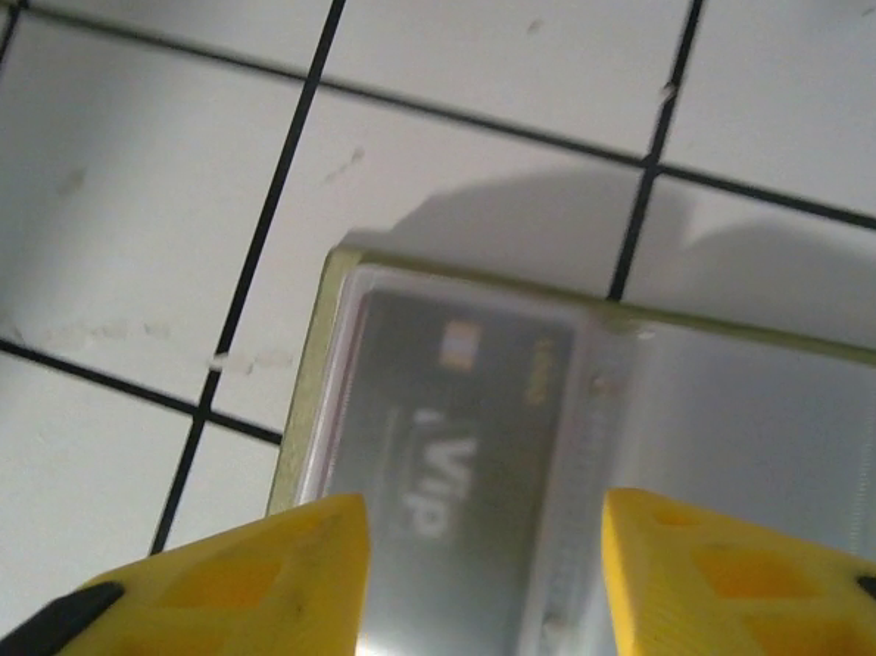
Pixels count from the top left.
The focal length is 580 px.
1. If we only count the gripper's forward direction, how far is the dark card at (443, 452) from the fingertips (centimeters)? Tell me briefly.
4.9 cm.
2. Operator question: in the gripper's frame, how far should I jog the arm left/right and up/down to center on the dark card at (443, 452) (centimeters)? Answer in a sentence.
The gripper should go 0.9 cm left and 2.7 cm down.
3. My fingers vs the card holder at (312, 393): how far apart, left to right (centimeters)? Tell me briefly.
About 4.5 cm left.
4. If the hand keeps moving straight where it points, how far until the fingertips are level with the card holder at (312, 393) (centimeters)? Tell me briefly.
6.4 cm or so.
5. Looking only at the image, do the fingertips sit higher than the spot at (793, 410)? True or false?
False.
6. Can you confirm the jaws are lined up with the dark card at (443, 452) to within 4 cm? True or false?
true
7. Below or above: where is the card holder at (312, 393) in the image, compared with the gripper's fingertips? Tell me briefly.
In the image, the card holder at (312, 393) is above the gripper's fingertips.
